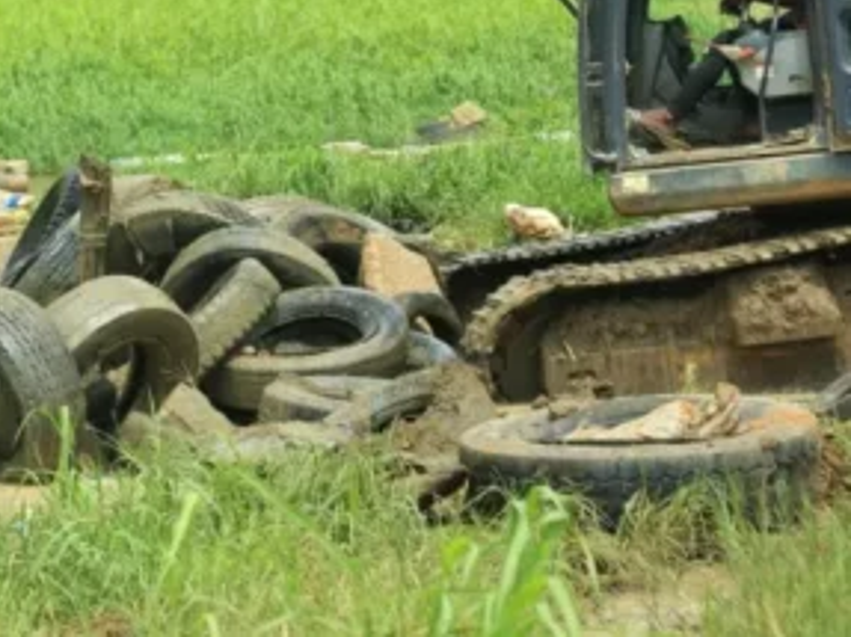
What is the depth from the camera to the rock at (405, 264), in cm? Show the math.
Edges: (360, 275), (436, 275)
Physical size across the view ~ 32.6 cm
Size in pixels = 436 - 360 = 76 px
Focal length ~ 2890 px
Distance = focal length * physical size / size in pixels = 2890 * 32.6 / 76 = 1239.7 cm
